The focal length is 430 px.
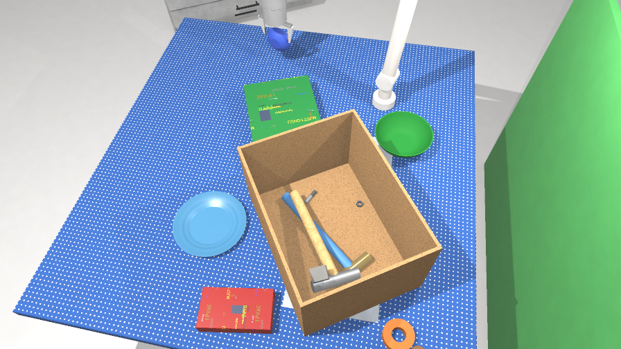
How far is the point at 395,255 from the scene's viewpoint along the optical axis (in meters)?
1.068

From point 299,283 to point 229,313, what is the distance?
0.175 metres

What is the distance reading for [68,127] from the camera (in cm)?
216.7

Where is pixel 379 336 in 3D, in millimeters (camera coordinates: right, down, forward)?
(155, 363, 966)

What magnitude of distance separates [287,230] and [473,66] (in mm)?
854

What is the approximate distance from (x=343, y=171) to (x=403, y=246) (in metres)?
0.289

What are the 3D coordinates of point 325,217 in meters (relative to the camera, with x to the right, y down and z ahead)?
(0.039, 0.112, 1.132)

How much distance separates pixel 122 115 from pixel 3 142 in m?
0.573

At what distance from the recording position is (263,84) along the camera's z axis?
133.6cm

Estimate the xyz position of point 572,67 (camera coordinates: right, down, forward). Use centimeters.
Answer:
(74.1, -30.3, 121.9)

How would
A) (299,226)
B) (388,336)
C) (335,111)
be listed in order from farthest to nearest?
(335,111), (299,226), (388,336)

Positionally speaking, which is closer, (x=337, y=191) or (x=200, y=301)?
(x=200, y=301)

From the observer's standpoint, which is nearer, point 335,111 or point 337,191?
point 337,191

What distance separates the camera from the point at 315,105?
128.3cm

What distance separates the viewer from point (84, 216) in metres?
1.153

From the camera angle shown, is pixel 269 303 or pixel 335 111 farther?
pixel 335 111

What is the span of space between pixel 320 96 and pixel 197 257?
24.87 inches

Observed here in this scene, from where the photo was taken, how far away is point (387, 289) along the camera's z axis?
92.6 centimetres

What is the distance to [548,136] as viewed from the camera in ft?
4.288

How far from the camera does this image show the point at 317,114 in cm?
126.3

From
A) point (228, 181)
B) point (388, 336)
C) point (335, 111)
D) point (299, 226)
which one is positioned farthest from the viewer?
point (335, 111)

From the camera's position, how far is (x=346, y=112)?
1.046 meters

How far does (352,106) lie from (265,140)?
1.455ft
